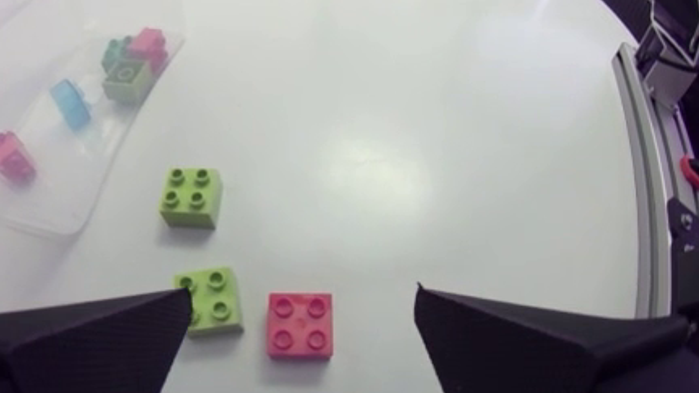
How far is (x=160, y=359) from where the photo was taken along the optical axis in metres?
0.078

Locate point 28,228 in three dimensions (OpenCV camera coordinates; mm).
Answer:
(-230, 23, 189)

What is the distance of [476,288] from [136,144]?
10.01 inches

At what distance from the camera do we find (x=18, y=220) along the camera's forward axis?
0.191 metres

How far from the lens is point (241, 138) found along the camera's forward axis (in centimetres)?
24.8

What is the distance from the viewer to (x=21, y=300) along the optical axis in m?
0.163

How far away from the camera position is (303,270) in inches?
8.01

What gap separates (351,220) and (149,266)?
12.7cm

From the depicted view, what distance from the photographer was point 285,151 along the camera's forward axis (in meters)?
0.246

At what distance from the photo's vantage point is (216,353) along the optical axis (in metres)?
0.172

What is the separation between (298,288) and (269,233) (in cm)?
3.8

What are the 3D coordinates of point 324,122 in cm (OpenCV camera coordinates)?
(-1.8, -5.4, 26.4)

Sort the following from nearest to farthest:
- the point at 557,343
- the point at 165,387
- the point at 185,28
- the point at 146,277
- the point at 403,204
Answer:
1. the point at 557,343
2. the point at 165,387
3. the point at 146,277
4. the point at 403,204
5. the point at 185,28

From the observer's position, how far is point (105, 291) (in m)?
0.179

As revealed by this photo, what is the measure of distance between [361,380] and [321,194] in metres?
0.115

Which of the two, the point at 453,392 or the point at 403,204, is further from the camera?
the point at 403,204

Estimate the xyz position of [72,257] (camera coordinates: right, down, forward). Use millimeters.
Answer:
(-178, 40, 186)

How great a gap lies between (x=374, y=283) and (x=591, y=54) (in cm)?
44.0

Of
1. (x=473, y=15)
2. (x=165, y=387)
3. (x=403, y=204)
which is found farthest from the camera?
(x=473, y=15)

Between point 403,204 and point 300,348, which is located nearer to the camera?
point 300,348

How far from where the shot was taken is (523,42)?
1.202 feet

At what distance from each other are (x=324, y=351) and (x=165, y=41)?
0.908 feet

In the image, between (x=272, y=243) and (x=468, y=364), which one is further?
(x=272, y=243)
